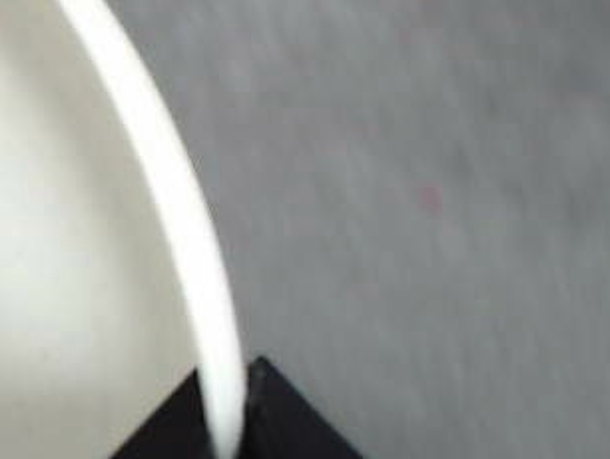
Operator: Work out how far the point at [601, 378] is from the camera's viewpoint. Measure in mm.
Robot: Approximately 461 mm.
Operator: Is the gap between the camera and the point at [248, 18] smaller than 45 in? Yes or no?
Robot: Yes
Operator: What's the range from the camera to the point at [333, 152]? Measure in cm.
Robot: Estimated at 54.3 cm.
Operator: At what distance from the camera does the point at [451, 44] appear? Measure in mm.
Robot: Depth: 595 mm.
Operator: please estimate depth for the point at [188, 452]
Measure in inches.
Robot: I'd say 3.9 in.
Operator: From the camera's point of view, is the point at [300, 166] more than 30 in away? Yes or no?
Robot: No
